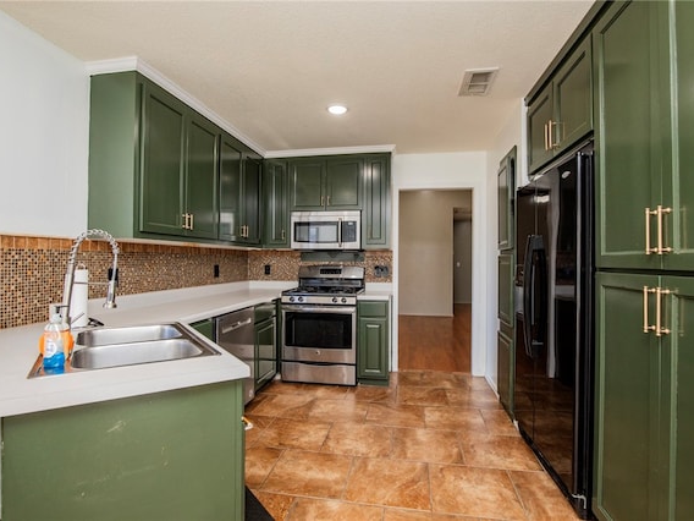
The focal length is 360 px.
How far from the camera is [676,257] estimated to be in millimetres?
1192

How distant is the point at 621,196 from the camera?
147 cm

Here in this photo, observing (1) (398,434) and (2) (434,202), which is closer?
(1) (398,434)

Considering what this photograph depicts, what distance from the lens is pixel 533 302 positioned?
208 cm

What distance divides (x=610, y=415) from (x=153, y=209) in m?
2.55

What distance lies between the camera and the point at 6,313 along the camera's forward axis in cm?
173

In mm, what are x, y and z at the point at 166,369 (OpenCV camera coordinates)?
(-555, 336, 1105)

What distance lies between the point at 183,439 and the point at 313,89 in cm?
217

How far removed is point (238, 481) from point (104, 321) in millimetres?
1340

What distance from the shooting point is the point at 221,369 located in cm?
114

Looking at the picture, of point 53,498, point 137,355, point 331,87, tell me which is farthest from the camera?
point 331,87

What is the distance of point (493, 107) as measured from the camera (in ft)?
9.02

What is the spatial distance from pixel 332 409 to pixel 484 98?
8.52 feet

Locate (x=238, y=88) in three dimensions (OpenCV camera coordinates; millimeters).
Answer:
(-728, -1151, 2424)

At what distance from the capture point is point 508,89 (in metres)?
2.46

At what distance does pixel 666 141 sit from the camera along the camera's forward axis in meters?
1.22

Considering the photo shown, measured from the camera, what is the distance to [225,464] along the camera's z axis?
3.84ft

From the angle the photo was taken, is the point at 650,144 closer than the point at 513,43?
Yes

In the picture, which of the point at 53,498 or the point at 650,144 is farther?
the point at 650,144

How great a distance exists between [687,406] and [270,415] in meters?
2.43

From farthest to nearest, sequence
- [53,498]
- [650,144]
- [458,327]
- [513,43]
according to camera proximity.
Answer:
[458,327], [513,43], [650,144], [53,498]

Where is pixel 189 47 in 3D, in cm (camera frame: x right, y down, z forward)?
(-85, -115, 194)

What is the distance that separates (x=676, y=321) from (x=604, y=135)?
0.85 meters
